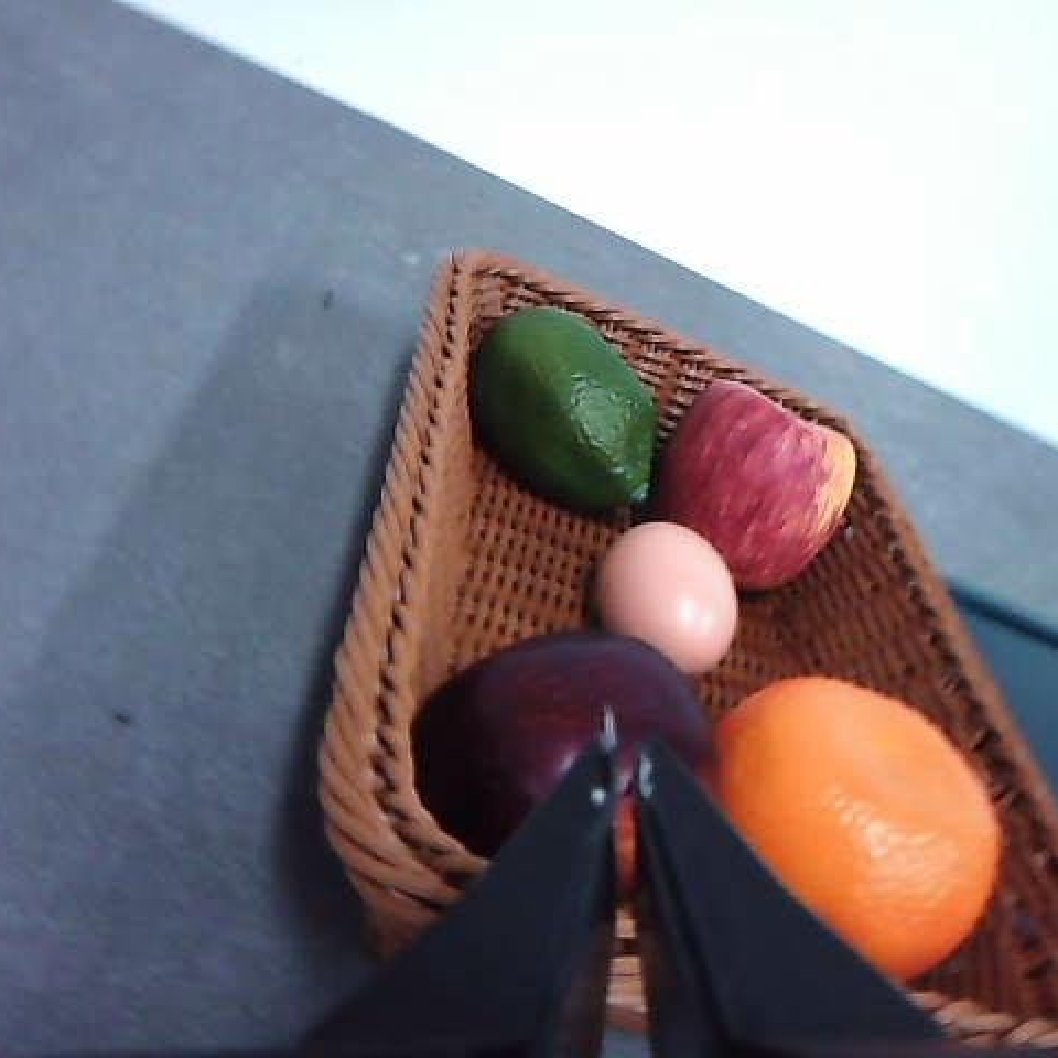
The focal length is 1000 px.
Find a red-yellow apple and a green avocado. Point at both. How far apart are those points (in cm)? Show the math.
Red-yellow apple: pixel (754, 479), depth ≈ 34.8 cm
Green avocado: pixel (563, 408), depth ≈ 34.8 cm
Difference in the image plane ≈ 7.1 cm
Depth difference = 34.8 - 34.8 = 0.0 cm
Total distance = √(difference in the image plane² + depth difference²) = √(7.1² + 0.0²) = 7.1 cm
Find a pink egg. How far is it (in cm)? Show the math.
Location: (666, 594)
Edge pixels: (604, 554), (736, 629)
Span in pixels = √((736 - 604)² + (629 - 554)²) = 152 px
True span ≈ 4.8 cm
Distance = focal length × true span / span in pixels = 1000 × 4.8 / 152 = 31.6 cm
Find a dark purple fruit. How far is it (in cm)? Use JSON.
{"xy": [541, 728], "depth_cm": 20.1}
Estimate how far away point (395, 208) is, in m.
0.56
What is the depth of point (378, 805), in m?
0.17
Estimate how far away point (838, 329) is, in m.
0.79
